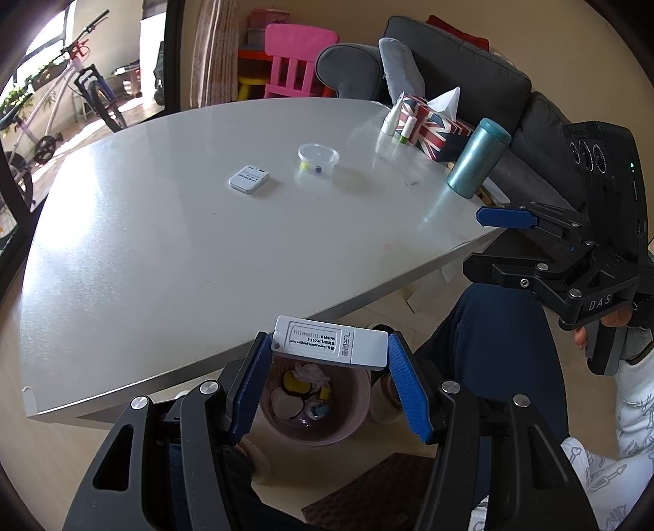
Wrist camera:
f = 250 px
Query: How far off is the white card near (330, 342) from whoever took this picture?
A) 4.7 inches B) 2.3 inches
Result: A)
Query: Does the camera see the bin near (314, 402) at a greater distance than the spot at (133, 244)?
A) No B) Yes
Result: B)
Query: Is the spot at (255, 133) more distant from the camera than 8 inches?
A) Yes B) No
Result: A)
Query: How far from the spot at (255, 133) is the white card near (330, 342)?
A) 9.0 inches B) 16.2 inches
Result: B)
Query: So how far away from us is the spot at (379, 248) in this picture?
A) 6.9 inches B) 11.4 inches
Result: B)
Query: What's the range from the camera to the spot at (310, 428)?
A) 65.9 inches B) 20.9 inches C) 11.8 inches D) 37.1 inches
Result: B)
Query: From the camera, how far is the spot at (260, 94)?
A) 46.8 inches B) 31.1 inches C) 70.4 inches
Result: A)
Query: I'd like to know the distance between the bin near (314, 402) and the spot at (133, 244).
A) 35.5 inches B) 20.7 inches
Result: B)
